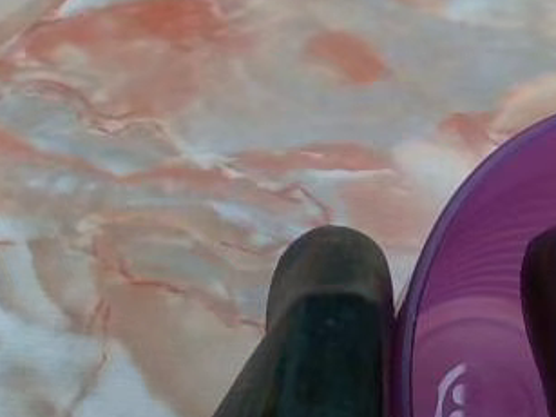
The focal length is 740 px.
Estimate the distance between the camera and pixel 354,187. [centimetres]
Answer:
20.8
Estimate the distance between the camera and pixel 312,207. [centimetres]
Answer:
20.4
Estimate the distance between the camera and pixel 89,251. [centimetres]
Answer:
19.7
Estimate the distance between the camera and pixel 424,17. [centimetres]
Answer:
24.5
Estimate the distance between the camera and pixel 147,38. [centimetres]
Answer:
24.0
Estimate the distance between the camera and pixel 189,46. [centimetres]
Answer:
23.8
